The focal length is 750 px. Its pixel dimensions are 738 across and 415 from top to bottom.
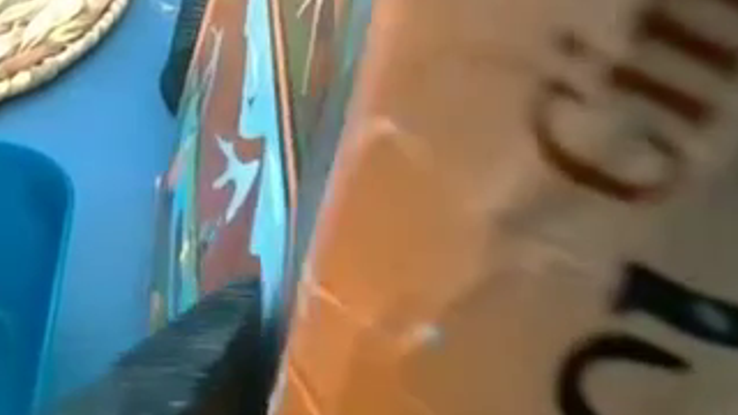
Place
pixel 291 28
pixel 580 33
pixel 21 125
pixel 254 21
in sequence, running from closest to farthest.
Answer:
pixel 580 33 < pixel 291 28 < pixel 254 21 < pixel 21 125

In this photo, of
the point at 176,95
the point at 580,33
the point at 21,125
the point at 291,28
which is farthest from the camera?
the point at 176,95

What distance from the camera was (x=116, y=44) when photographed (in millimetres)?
350

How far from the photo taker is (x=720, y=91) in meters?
0.045

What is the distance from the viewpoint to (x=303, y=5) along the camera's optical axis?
0.112 m

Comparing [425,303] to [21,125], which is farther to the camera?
[21,125]

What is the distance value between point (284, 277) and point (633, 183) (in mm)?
54

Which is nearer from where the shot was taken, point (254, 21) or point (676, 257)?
point (676, 257)

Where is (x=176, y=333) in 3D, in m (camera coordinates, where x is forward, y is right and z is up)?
(0.084, -0.022, -0.014)

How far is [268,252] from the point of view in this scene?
0.105 metres

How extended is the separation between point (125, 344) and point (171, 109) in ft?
0.407

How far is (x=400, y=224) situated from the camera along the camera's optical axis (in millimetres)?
53

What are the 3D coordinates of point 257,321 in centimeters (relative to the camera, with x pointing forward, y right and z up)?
(9.3, -1.4, -1.4)

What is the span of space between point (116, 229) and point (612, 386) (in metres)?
0.250

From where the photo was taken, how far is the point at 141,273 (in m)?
0.267

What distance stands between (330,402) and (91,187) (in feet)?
0.813

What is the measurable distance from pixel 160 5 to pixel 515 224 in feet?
1.216

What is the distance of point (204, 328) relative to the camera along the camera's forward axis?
0.086m

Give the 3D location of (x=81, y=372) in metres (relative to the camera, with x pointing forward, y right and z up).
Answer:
(0.232, -0.091, -0.052)

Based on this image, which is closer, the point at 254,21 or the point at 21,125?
the point at 254,21

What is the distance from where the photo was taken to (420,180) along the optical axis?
5.2 centimetres

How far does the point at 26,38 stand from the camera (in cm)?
31.3
